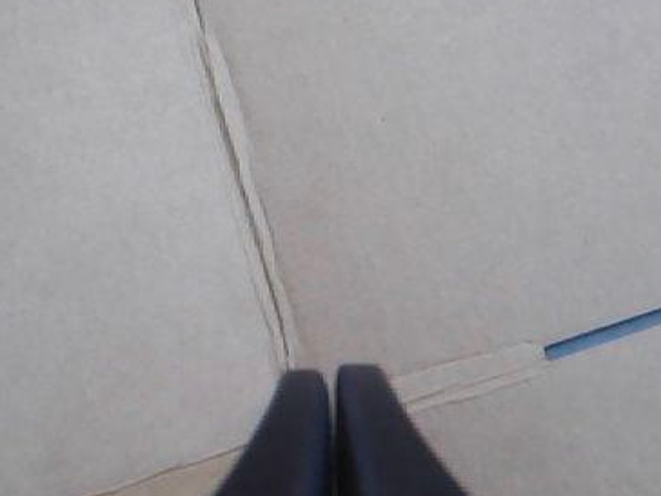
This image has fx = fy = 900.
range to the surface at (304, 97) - 0.230m
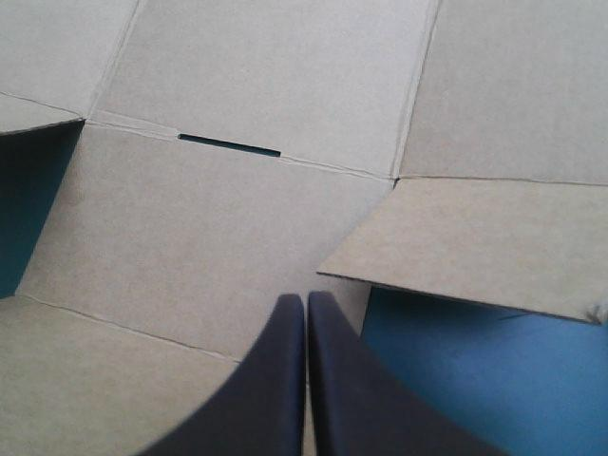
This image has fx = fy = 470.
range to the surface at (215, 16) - 0.264m
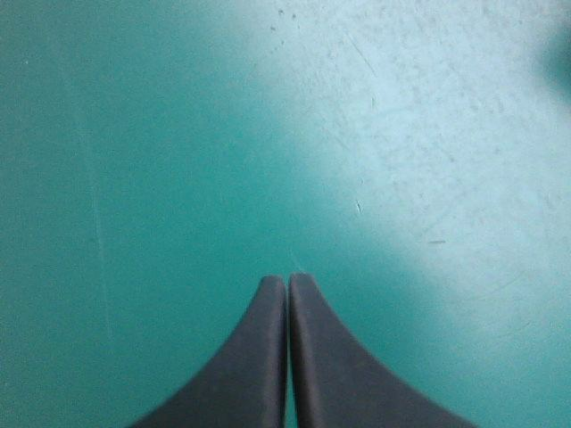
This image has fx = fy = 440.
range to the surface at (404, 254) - 0.262m
